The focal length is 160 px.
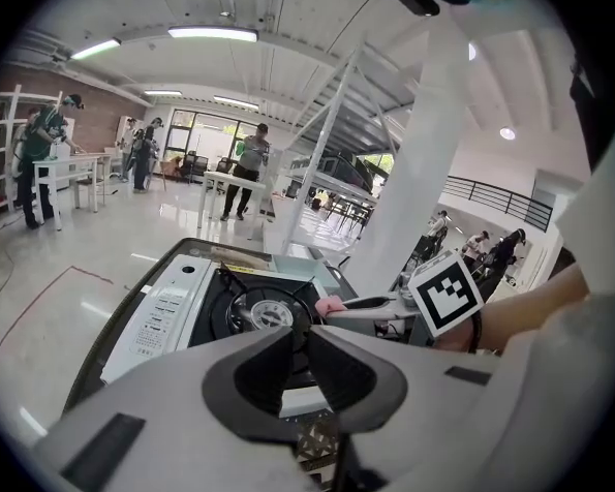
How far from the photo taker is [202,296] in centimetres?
20.4

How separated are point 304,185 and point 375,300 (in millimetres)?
689

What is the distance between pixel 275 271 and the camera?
0.43 metres

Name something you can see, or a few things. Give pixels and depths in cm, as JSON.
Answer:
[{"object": "stove", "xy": [175, 313], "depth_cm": 15.6}, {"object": "cloth", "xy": [330, 306], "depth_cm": 22.5}]

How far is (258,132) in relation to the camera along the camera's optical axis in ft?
7.01

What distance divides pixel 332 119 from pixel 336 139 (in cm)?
69.3

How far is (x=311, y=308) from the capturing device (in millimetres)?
277

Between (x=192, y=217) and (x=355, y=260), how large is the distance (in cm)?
249.2

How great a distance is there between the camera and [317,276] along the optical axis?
554 mm

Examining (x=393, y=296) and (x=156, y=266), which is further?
(x=156, y=266)

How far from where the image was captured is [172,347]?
0.12 metres

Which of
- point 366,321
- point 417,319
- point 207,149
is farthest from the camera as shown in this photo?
point 207,149

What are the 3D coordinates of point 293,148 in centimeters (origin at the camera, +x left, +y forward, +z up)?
(19.5, 201.2, 140.6)

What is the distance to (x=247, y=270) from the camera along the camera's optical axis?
314 millimetres

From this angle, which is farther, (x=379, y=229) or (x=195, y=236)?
(x=195, y=236)

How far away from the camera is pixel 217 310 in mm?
195

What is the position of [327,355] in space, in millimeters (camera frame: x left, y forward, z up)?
(-12, 82, -66)

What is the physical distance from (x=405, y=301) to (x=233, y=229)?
8.082 feet
